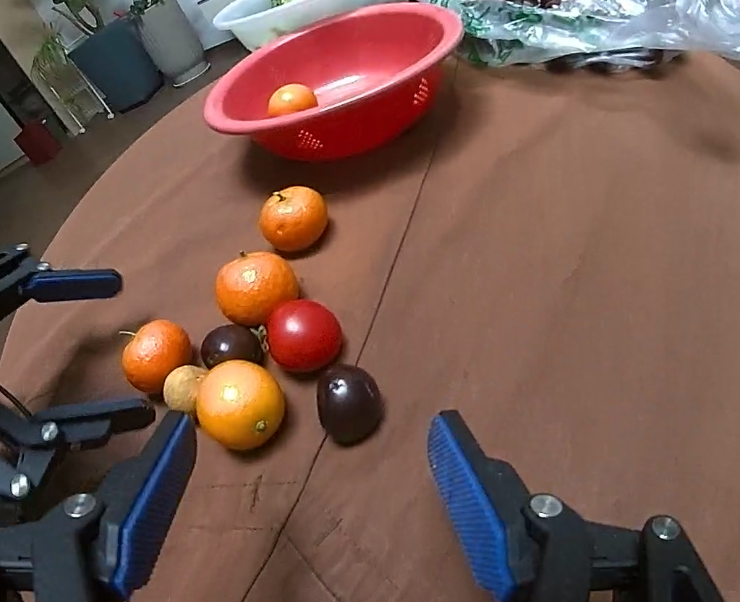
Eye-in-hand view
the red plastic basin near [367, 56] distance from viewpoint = 342 mm.
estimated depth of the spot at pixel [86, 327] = 268 mm.
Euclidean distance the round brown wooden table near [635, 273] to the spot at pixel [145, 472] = 197 mm.
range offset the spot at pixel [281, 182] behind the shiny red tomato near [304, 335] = 116 mm.
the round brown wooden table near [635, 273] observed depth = 173 mm.
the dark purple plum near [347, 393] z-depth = 156 mm.
